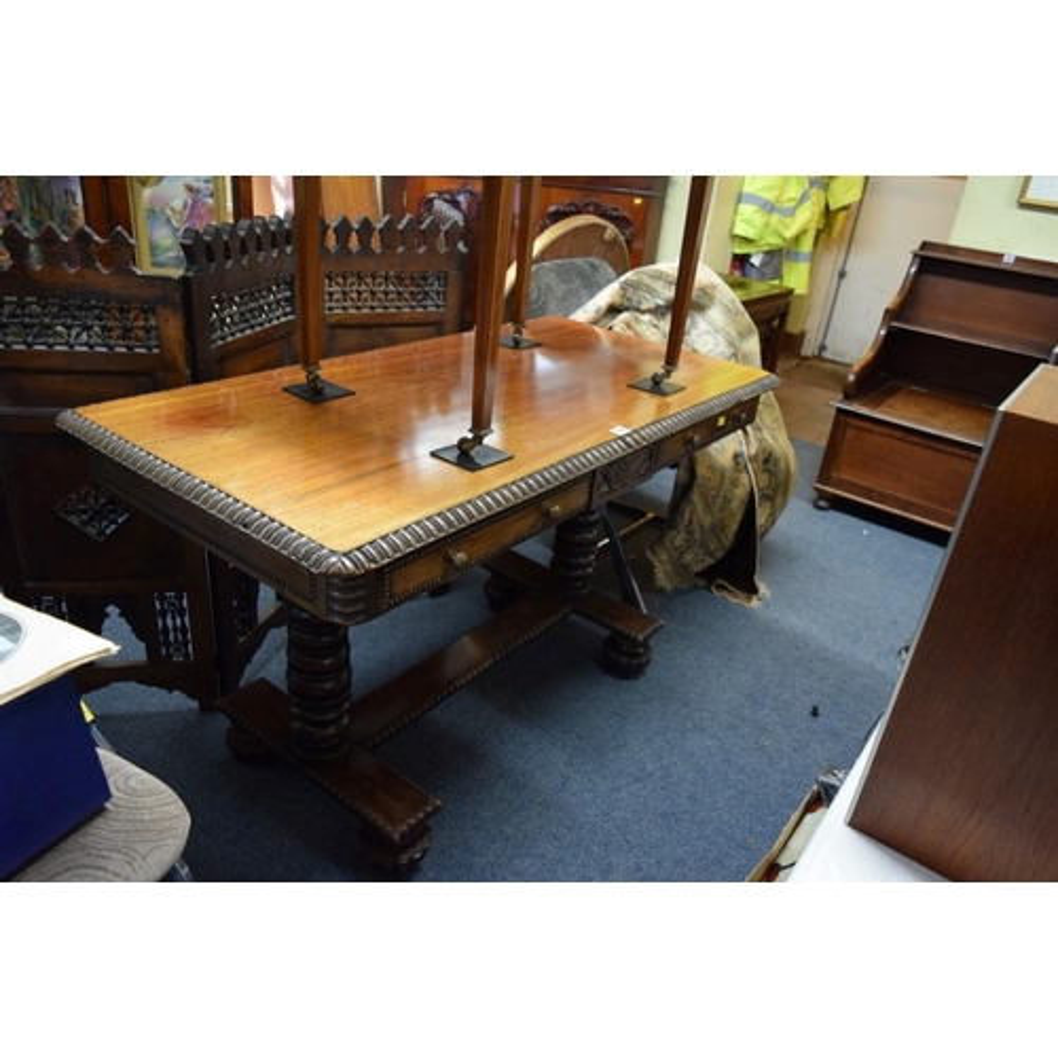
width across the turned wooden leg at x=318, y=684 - 0.13m
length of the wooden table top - 1.33m
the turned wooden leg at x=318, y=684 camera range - 2.36m
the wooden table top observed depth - 2.25m
